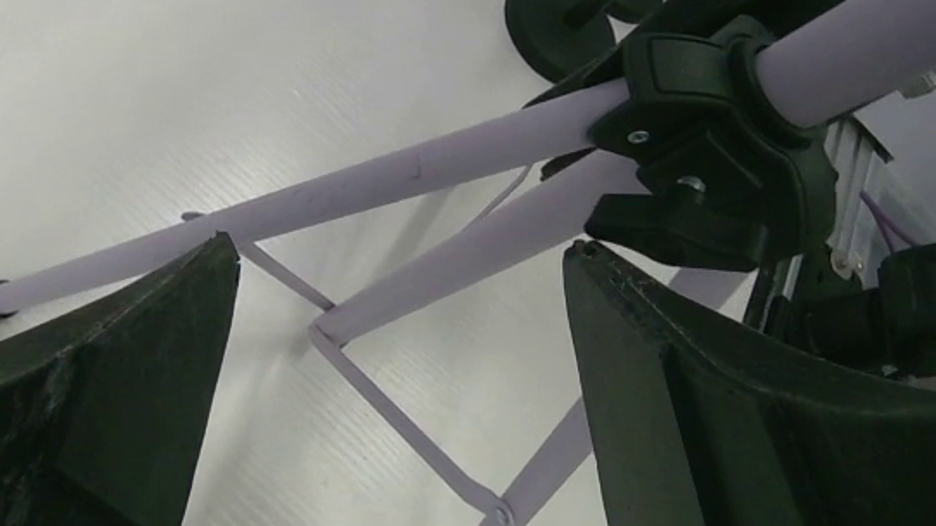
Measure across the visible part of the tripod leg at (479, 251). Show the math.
True size ~ 1.9 cm
Edge pixels: (466, 228), (493, 274)
Size in pixels = sqrt((493 - 466)**2 + (274 - 228)**2) = 53 px
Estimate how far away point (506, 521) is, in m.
0.246
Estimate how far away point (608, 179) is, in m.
0.180
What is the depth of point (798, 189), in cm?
13.7
